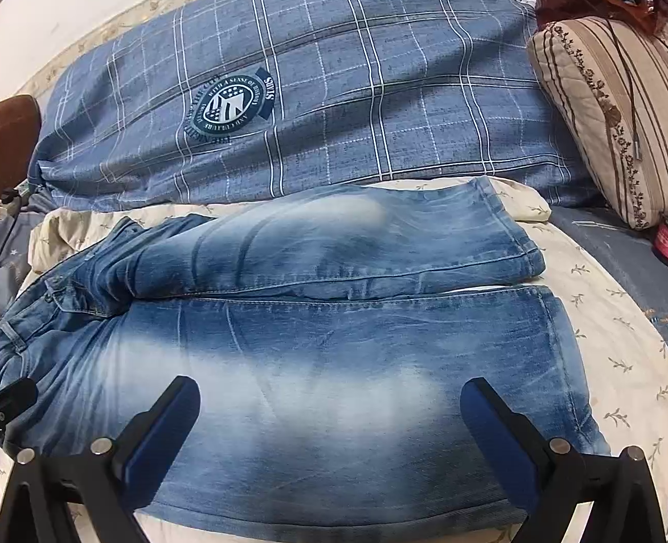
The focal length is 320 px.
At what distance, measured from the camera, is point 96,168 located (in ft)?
1.398

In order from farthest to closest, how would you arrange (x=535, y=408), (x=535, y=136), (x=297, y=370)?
(x=535, y=136) > (x=297, y=370) > (x=535, y=408)

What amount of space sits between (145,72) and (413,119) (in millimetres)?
493

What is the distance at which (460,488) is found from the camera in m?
0.122

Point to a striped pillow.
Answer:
(625, 119)

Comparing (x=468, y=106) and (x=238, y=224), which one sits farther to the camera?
(x=468, y=106)

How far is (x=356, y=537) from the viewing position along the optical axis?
0.113m

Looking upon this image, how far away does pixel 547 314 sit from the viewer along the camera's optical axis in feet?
0.611

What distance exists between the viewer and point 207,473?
142 millimetres

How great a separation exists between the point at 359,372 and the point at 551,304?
0.149 metres

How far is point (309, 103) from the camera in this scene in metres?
0.425

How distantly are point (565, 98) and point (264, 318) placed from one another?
473 millimetres

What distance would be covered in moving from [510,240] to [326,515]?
10.13 inches

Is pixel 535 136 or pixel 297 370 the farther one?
pixel 535 136

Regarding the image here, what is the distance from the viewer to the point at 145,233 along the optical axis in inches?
11.97

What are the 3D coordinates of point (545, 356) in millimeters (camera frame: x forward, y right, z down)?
(168, 139, 54)

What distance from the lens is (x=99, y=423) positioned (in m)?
0.168

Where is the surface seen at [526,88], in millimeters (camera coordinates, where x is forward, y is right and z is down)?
(390, 322, -309)
